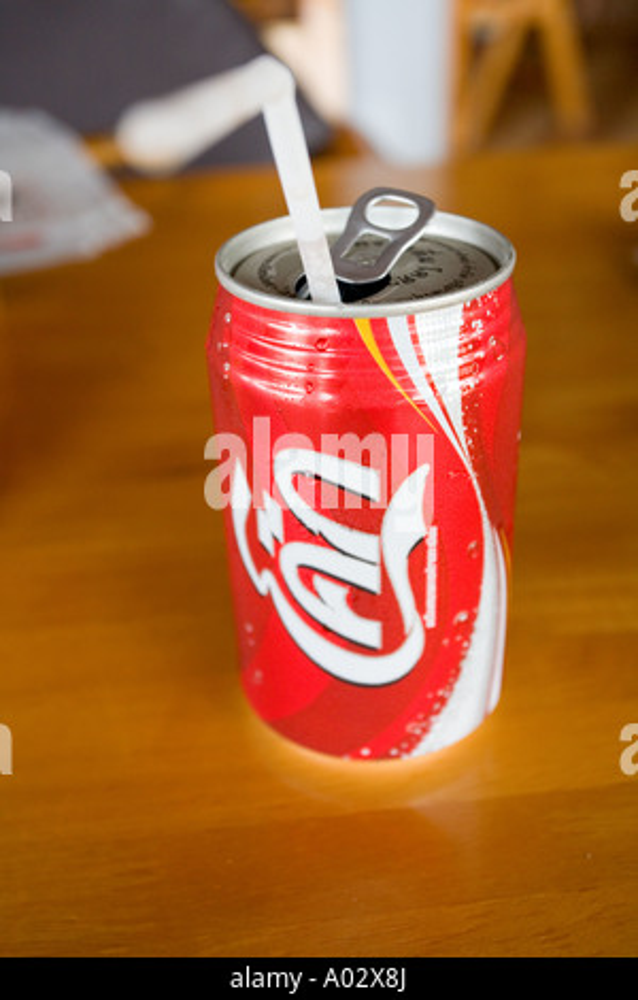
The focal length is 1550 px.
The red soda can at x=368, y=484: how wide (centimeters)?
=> 6.5 cm, roughly.
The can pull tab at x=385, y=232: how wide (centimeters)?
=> 1.4 cm, roughly.
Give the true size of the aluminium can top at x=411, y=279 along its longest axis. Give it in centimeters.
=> It measures roughly 6.5 cm.
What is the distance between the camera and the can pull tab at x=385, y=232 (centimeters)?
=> About 33.3 cm from the camera.
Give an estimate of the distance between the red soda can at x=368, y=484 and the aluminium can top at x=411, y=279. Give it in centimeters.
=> Around 4.7 cm.
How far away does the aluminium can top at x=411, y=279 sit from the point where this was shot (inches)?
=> 13.1 in.
